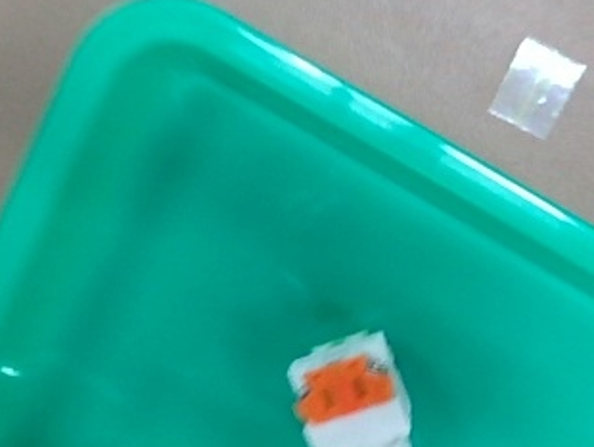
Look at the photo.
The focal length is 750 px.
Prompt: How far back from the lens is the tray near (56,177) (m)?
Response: 0.26 metres.

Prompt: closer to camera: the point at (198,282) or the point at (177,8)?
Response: The point at (177,8).

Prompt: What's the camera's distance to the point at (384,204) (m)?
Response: 0.27 metres.

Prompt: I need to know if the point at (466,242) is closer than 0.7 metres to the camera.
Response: Yes.

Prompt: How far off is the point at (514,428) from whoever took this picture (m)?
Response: 0.29 metres.

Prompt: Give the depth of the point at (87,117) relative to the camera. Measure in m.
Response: 0.26 metres.

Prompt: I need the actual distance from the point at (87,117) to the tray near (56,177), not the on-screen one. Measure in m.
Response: 0.02 metres.

